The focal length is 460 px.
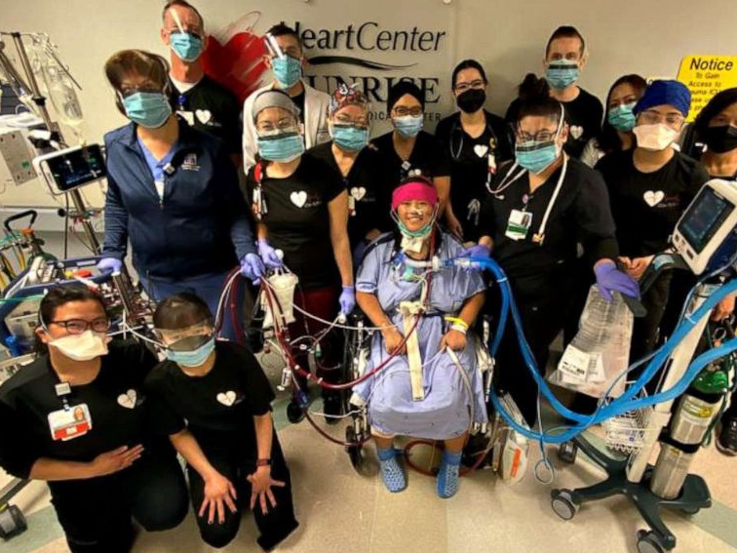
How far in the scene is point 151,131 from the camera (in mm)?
1885

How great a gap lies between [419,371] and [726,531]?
142 centimetres

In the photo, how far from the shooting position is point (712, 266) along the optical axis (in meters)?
1.32

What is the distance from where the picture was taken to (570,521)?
1.85 m

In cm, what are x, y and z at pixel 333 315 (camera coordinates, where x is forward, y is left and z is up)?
(225, 16, -19)

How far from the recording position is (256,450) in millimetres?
1912

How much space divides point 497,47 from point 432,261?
136 centimetres

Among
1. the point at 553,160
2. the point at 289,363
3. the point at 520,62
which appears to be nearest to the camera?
the point at 553,160

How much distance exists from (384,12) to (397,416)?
2.04 metres

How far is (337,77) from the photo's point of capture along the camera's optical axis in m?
2.65

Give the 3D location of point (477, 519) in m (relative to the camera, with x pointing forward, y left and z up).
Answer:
(1.89, -0.46, -1.02)

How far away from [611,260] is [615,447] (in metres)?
0.81

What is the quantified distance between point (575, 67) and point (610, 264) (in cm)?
110

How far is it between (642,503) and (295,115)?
2.10 metres

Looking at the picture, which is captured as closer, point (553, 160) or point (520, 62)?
point (553, 160)

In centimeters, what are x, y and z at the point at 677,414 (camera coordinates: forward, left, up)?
(162, -115, -51)

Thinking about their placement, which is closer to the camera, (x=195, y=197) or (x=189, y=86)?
(x=195, y=197)

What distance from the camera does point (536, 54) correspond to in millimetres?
2414

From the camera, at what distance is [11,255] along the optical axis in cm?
320

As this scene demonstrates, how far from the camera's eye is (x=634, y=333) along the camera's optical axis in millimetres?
2041

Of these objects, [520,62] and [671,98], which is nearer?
[671,98]

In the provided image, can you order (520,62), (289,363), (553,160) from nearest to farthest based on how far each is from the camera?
(553,160), (289,363), (520,62)

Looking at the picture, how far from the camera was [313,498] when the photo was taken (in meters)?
2.04
